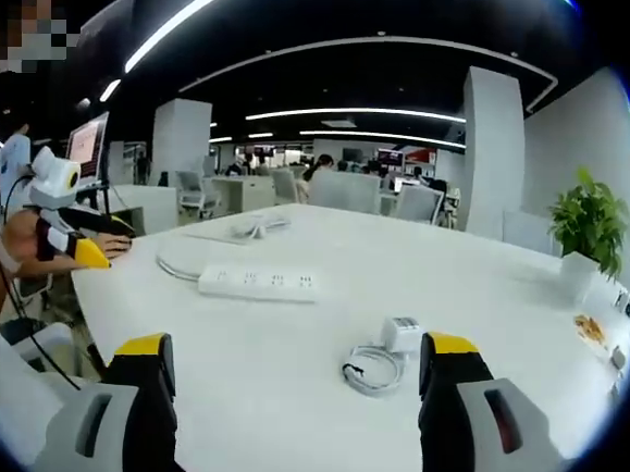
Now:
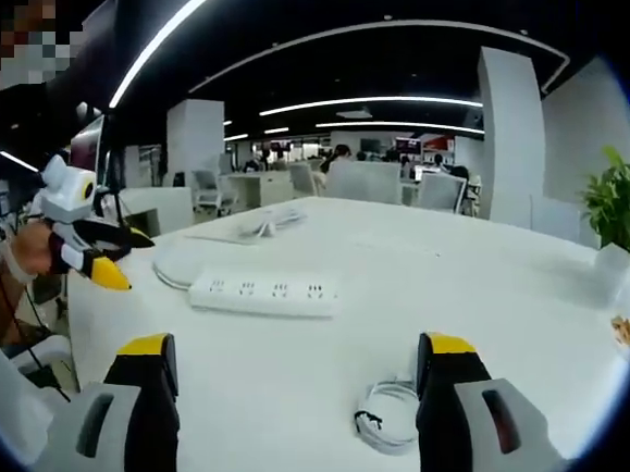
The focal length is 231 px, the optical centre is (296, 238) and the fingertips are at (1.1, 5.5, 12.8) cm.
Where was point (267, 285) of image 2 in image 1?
[267, 275]
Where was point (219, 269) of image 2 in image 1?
[222, 263]
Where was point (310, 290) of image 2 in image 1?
[302, 281]
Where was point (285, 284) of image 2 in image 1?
[282, 275]
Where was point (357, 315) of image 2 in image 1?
[339, 301]
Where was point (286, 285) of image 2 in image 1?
[282, 276]
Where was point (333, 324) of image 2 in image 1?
[318, 307]
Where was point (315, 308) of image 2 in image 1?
[304, 295]
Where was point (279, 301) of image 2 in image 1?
[275, 289]
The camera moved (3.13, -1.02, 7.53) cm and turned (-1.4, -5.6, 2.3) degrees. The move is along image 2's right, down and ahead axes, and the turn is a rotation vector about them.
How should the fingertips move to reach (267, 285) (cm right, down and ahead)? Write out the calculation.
Match in image 1: (267, 275)
Lens distortion: small
Corrected for the turn = (267, 275) rotated by (1.4, 5.6, -2.3) degrees = (291, 270)
Parallax in x = 291 − 267 = 24 px
Pixels from centre = 291 − 296 = -5 px
Depth = (focal length × move right − pixels from centre × move ahead) / parallax = (231 × 3.13 − (-5) × 7.53) / 24 = (723.03 − (-37.65)) / 24 = 760.68 / 24 = 31.7 cm
Right of the camera = (x − centre x) × depth / focal length = (267 − 296) × 31.7 / 231 = -4.0 cm
Down from the camera = (y − centre y) × depth / focal length = (285 − 238) × 31.7 / 231 = 6.4 cm
Offset = (right, down, depth) − fingertips = (-4.0, 6.4, 31.7) − (1.1, 5.5, 12.8) = (-5.1, 0.9, 18.9) cm
Would closing now pinch that exact spot? no
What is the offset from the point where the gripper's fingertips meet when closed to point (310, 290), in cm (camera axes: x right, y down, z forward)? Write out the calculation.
Match in image 1: (302, 281)
Lens distortion: small
Corrected for the turn = (302, 281) rotated by (1.4, 5.6, -2.3) degrees = (326, 275)
Parallax in x = 326 − 310 = 16 px
Pixels from centre = 326 − 296 = 30 px
Depth = (focal length × move right − pixels from centre × move ahead) / parallax = (231 × 3.13 − 30 × 7.53) / 16 = (723.03 − 225.9) / 16 = 497.13 / 16 = 31.1 cm
Right of the camera ≈ 1.9 cm
Down from the camera ≈ 7.2 cm
Offset = (right, down, depth) − fingertips = (1.9, 7.2, 31.1) − (1.1, 5.5, 12.8) = (0.8, 1.7, 18.3) cm
Would closing now pinch that exact spot? no
